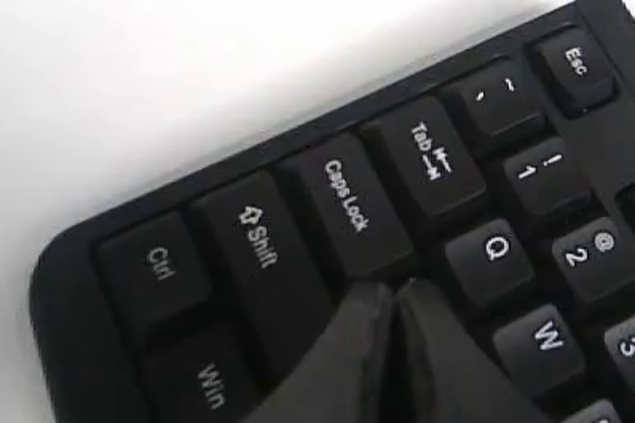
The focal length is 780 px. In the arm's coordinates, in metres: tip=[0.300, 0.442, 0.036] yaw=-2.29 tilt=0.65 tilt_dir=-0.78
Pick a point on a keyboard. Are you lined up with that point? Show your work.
Keyboard: pixel (541, 174)
Going straight down, the gripper lands at: (375, 384)
Error right in the picture ≈ 0.032 m
Error up in the picture ≈ 0.041 m
Picture right, in the arm's axes = (cos(yaw), sin(yaw)) = (cos(-2.29), sin(-2.29)) = (-0.659, -0.752)
Picture up, in the arm's axes = (-sin(yaw), cos(yaw)) = (0.752, -0.659)
Move = error right × picture right + error up × picture up = 0.032 × (-0.659, -0.752) + 0.041 × (0.752, -0.659) = (0.010, -0.051) m
Goal = tip + move = (0.300, 0.442) + (0.010, -0.051) = (0.310, 0.391) m
Length of the move = √(0.010² + (-0.051)²) = 0.052 m
Lined up (within 0.02 m)? 0.052 ≥ 0.02, so no
